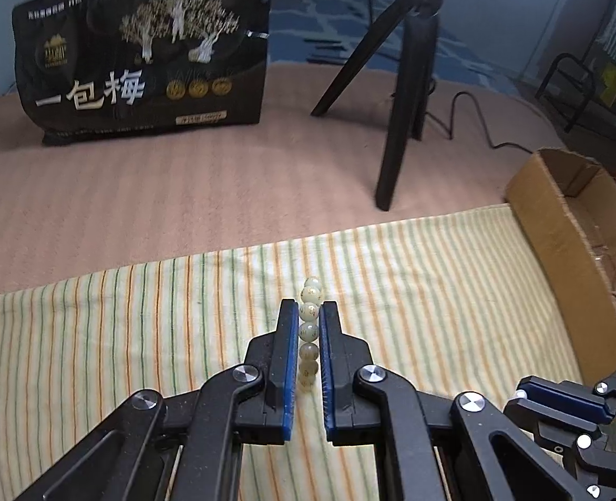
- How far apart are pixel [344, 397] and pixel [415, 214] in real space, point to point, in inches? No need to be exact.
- Estimated: 8 inches.
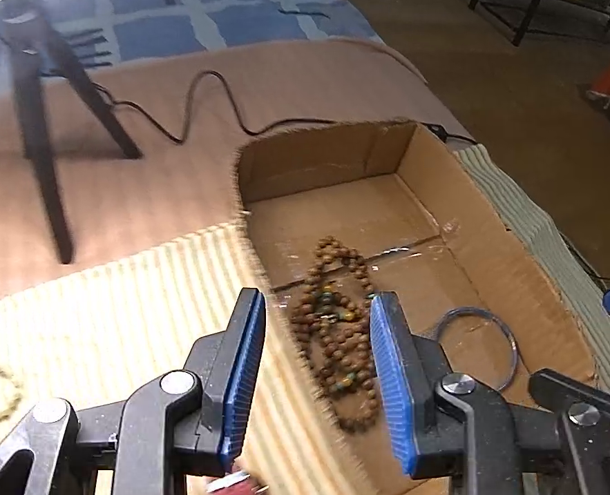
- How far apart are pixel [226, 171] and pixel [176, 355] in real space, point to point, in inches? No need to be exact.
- Estimated: 7 inches.
